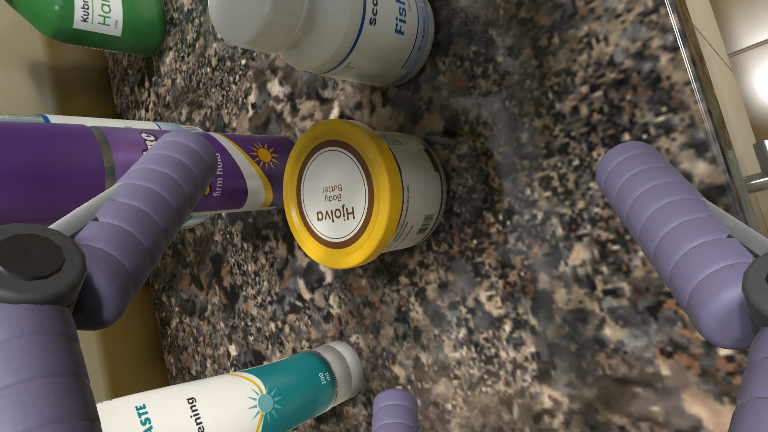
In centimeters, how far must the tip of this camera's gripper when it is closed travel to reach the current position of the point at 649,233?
5.8

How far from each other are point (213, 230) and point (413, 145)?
0.211 meters

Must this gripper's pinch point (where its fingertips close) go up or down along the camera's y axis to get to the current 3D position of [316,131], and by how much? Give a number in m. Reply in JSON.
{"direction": "up", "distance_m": 0.051}

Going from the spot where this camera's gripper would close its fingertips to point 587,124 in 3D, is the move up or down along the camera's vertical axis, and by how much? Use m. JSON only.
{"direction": "up", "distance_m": 0.050}

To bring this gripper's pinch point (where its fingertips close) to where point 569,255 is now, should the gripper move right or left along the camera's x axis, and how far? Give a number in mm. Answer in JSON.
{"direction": "right", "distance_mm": 76}

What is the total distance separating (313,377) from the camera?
11.00 inches

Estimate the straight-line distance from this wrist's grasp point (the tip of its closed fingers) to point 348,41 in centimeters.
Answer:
12.4

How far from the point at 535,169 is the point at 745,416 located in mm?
177

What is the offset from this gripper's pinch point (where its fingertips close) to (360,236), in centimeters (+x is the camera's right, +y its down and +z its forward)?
(-1.5, -0.2, 10.2)

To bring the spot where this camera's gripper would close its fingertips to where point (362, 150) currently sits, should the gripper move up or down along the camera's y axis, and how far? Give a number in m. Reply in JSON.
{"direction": "up", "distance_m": 0.040}

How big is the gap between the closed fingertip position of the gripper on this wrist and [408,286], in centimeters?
15.4

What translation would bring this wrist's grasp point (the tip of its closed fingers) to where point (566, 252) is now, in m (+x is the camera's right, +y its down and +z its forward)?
(0.075, 0.004, 0.095)

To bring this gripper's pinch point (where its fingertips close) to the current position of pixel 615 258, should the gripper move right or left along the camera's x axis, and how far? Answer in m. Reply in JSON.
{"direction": "right", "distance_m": 0.090}

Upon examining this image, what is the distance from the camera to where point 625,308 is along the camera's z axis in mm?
210

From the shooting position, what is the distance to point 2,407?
0.183ft

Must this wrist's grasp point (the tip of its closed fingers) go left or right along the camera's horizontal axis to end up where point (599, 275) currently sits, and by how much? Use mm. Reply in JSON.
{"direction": "right", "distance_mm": 86}

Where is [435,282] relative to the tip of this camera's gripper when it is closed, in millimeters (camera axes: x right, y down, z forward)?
(22, 23, 140)

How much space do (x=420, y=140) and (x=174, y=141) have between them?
0.173m

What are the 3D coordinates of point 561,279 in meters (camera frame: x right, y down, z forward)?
(0.078, 0.028, 0.227)

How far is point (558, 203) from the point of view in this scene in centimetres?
22.5
